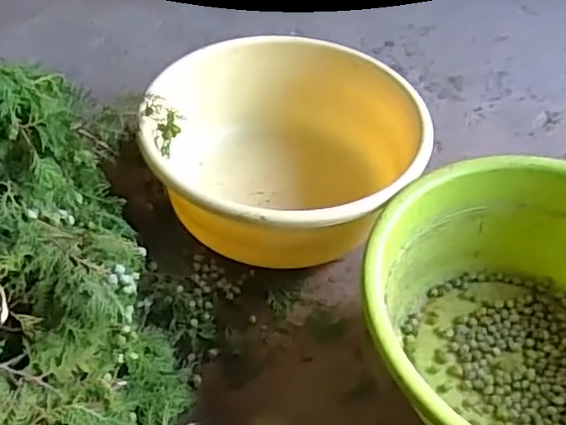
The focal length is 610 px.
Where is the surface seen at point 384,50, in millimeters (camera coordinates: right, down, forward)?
(222, -355, 1340)

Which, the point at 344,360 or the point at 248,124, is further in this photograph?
the point at 248,124

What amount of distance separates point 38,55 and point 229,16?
0.426 meters

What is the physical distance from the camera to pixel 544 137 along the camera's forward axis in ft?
3.776

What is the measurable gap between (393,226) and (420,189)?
0.066 metres

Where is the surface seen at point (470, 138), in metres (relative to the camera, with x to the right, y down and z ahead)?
(0.350, -0.138, 1.148)

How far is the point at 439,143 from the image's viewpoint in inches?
44.82

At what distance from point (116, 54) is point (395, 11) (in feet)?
2.153

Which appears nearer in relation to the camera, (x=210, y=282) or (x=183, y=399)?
(x=183, y=399)

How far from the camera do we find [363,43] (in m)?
1.345

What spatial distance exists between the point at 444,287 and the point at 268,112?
41.0 centimetres

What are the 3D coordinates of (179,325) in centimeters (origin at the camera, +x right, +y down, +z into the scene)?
(-14.3, 15.6, 84.0)

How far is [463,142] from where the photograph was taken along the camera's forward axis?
113.7 centimetres

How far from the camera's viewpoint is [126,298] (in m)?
0.723

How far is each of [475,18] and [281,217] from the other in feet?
2.948

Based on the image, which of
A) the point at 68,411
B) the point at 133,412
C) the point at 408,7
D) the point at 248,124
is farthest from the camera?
the point at 408,7

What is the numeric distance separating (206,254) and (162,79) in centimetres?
31.2

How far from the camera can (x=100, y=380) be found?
69.8 cm

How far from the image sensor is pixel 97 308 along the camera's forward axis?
2.127ft

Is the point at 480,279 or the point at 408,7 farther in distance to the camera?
the point at 408,7

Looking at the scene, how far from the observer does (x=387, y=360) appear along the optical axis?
0.659 m

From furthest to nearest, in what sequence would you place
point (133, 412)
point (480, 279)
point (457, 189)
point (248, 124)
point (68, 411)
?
1. point (248, 124)
2. point (480, 279)
3. point (457, 189)
4. point (133, 412)
5. point (68, 411)

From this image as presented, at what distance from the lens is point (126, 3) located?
1400 mm
